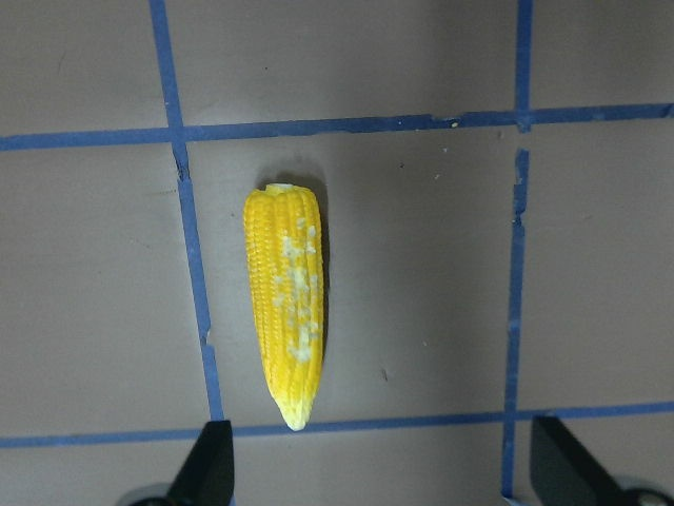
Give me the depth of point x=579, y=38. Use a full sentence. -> The range from the camera to point x=579, y=38 is 28.2 centimetres.
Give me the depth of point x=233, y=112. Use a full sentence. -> The range from the camera to point x=233, y=112 is 28.8 centimetres.
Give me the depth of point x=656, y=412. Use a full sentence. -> The range from the camera to point x=656, y=412 is 34.9 centimetres.
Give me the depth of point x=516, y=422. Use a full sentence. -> The range from the camera to point x=516, y=422 is 34.9 centimetres.
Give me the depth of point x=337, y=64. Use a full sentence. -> The range from the camera to point x=337, y=64 is 28.2 centimetres.
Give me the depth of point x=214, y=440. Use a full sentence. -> The range from the camera to point x=214, y=440 is 13.2 centimetres.
